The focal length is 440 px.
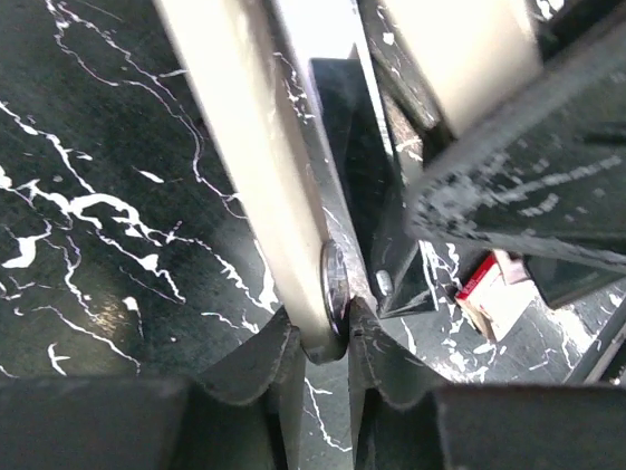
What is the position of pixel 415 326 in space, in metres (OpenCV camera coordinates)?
(0.061, 0.055, 0.255)

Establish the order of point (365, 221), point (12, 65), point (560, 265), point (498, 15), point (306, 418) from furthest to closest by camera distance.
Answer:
1. point (306, 418)
2. point (12, 65)
3. point (365, 221)
4. point (560, 265)
5. point (498, 15)

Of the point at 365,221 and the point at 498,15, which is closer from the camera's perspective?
the point at 498,15

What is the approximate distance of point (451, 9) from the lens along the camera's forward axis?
0.237 ft

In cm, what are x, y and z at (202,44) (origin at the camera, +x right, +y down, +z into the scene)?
(-2.1, -3.6, 8.3)

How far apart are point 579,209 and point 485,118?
0.077 feet

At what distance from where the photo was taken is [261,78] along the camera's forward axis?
0.294 ft

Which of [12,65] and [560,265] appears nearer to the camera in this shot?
[560,265]

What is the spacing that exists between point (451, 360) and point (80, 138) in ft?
0.768

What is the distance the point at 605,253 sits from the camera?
0.076m

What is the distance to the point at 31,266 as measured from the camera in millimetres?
190

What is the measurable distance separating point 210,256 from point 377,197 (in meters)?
0.120

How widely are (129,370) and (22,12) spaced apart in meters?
0.159

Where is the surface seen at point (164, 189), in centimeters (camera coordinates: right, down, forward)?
(-6.9, -2.1, 20.5)

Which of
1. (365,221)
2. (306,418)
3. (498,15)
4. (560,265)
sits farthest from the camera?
(306,418)

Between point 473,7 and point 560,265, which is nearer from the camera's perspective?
point 473,7

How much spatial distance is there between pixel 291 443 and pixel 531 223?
0.074m

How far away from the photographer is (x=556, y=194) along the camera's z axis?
0.076 m

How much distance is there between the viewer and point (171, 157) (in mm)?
205

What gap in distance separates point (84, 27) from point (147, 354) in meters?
0.147

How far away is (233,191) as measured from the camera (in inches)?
8.50

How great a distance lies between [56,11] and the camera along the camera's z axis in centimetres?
18.7

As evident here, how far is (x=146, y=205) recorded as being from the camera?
0.203 m
